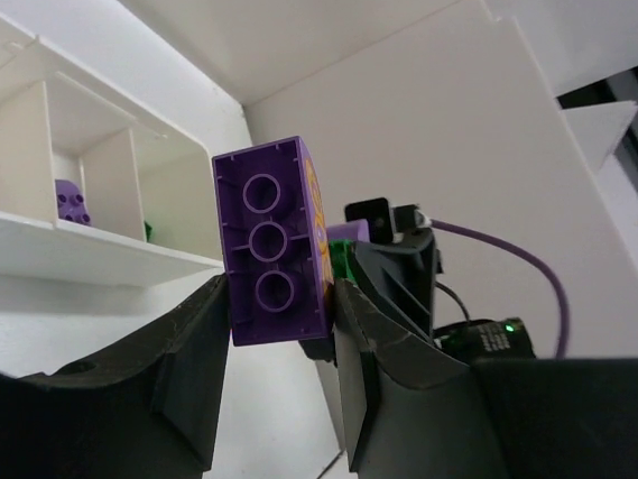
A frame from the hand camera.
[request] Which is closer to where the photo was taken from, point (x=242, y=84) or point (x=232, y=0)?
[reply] point (x=232, y=0)
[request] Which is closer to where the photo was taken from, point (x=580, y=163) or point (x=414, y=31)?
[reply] point (x=580, y=163)
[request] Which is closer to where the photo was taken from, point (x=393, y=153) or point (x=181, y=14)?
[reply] point (x=181, y=14)
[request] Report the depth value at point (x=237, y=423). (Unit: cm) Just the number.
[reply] 50.3
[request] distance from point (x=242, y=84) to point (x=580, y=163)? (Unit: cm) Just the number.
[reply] 63.4
